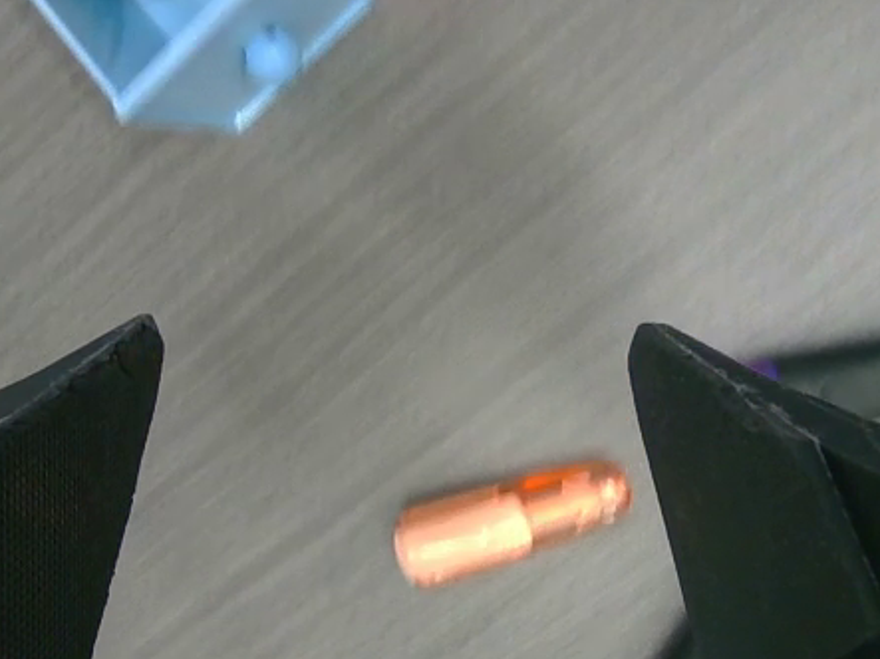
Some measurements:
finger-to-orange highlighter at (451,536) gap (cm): 15.1
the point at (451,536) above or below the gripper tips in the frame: below
